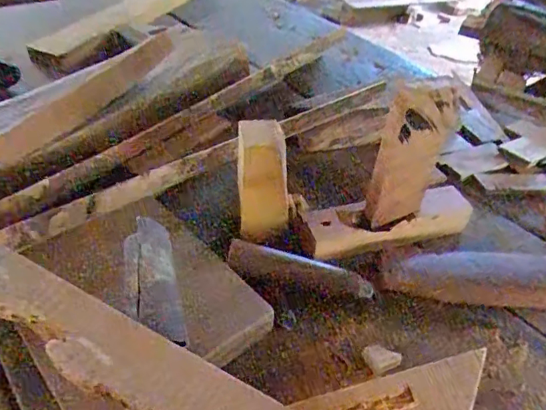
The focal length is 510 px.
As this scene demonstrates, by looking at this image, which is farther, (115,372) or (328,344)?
(328,344)

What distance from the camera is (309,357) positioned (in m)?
0.446

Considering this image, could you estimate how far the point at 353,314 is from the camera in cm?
46.2

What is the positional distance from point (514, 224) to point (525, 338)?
0.139 meters

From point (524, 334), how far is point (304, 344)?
0.206 meters

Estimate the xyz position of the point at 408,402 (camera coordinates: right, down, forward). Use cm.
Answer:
(9.7, 14.2, 36.3)

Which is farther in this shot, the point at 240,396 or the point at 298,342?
the point at 298,342

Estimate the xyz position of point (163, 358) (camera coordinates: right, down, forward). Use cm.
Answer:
(-7.3, 10.2, 33.7)

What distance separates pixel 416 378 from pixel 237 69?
50.2 cm

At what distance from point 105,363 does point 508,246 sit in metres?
0.413

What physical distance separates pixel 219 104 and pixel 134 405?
50.4 centimetres

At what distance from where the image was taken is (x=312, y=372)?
441 millimetres

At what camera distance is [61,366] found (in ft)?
1.084

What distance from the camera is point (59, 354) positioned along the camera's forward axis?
335 mm

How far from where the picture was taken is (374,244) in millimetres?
517

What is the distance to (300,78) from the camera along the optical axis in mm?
834

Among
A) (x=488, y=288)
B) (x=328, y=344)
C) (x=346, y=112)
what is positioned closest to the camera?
(x=328, y=344)

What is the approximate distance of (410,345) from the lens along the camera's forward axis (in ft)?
1.472

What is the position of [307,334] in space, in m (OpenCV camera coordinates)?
(0.031, 0.117, 0.456)

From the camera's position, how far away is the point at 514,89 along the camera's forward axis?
0.919m

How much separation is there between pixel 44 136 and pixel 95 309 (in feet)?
0.870

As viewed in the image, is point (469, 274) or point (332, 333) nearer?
point (332, 333)

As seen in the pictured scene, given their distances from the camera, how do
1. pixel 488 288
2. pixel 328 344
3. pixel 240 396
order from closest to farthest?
pixel 240 396 → pixel 328 344 → pixel 488 288
